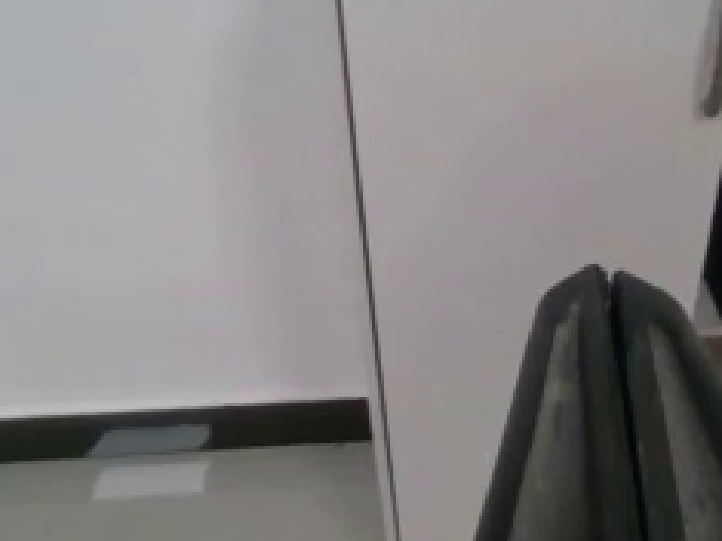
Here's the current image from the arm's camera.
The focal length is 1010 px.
Depth comparison of the surface at <164, 413> and the surface at <683, 1>: the farther is the surface at <164, 413>.
distance from the surface at <680, 81> to the surface at <164, 413> is roughly 747 mm
The surface at <305, 4> sits 839 mm from the camera.
The distance from the camera to the surface at <244, 536> is 1100 mm.
distance from the surface at <305, 4> to the surface at <348, 401> is roughly 473 mm
The surface at <680, 81> lies at roughly 594 mm from the camera.
